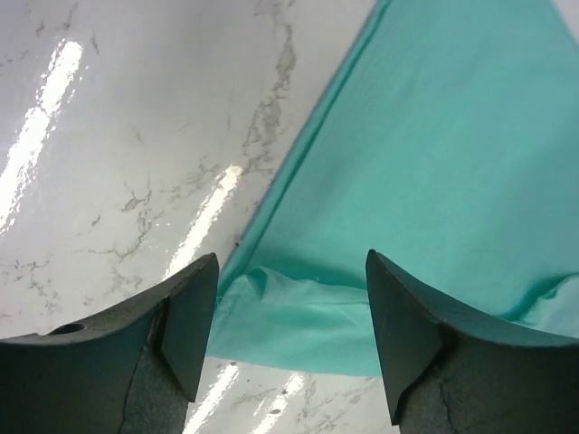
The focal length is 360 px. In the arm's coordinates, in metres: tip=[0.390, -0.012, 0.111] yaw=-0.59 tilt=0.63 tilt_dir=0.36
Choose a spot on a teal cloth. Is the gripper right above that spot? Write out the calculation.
Teal cloth: pixel (432, 158)
Going straight down, the gripper lands at: (236, 200)
Error right in the picture ≈ 0.157 m
Error up in the picture ≈ 0.014 m
Picture right, in the arm's axes = (cos(yaw), sin(yaw)) = (cos(-0.59), sin(-0.59)) = (0.831, -0.556)
Picture up, in the arm's axes = (-sin(yaw), cos(yaw)) = (0.556, 0.831)
Move = error right × picture right + error up × picture up = 0.157 × (0.831, -0.556) + 0.014 × (0.556, 0.831) = (0.138, -0.076) m
Goal = tip + move = (0.390, -0.012) + (0.138, -0.076) = (0.528, -0.088) m
Length of the move = √(0.138² + (-0.076)²) = 0.158 m
Lined up (within 0.02 m)? 0.158 ≥ 0.02, so no
